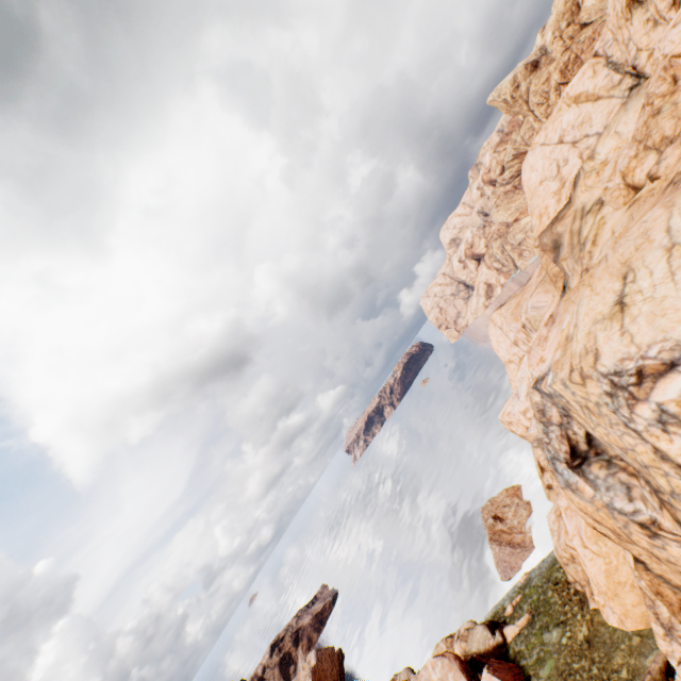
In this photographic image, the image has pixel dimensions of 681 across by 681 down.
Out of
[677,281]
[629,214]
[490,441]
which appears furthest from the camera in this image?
[490,441]

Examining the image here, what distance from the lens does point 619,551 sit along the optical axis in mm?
23297

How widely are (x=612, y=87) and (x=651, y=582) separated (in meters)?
34.0

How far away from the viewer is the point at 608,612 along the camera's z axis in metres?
24.9

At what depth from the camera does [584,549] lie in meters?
25.5

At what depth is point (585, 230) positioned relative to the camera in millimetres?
21484

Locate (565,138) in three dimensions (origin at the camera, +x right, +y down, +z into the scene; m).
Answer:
(20.73, -18.57, 31.36)

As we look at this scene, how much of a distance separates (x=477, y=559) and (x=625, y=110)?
56019 millimetres

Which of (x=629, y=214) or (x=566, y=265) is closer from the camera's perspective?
(x=629, y=214)

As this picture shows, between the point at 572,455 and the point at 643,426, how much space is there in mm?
5228

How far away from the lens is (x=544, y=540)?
137 feet

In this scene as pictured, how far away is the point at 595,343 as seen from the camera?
11.8 meters

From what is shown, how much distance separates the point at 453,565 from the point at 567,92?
2514 inches

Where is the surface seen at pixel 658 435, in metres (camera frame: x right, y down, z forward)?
(9.65, 2.89, 10.34)

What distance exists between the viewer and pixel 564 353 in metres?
13.5

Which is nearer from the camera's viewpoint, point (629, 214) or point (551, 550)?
point (629, 214)

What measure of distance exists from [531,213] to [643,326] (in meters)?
29.4

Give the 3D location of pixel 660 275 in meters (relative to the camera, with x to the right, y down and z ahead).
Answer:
(9.54, -1.95, 10.16)

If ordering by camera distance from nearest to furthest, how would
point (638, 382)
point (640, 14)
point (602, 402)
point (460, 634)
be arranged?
point (638, 382) → point (602, 402) → point (640, 14) → point (460, 634)

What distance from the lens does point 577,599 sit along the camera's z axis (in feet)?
97.2

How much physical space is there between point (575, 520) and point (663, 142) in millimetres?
26030

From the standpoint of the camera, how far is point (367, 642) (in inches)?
2594

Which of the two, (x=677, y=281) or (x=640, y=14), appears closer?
(x=677, y=281)
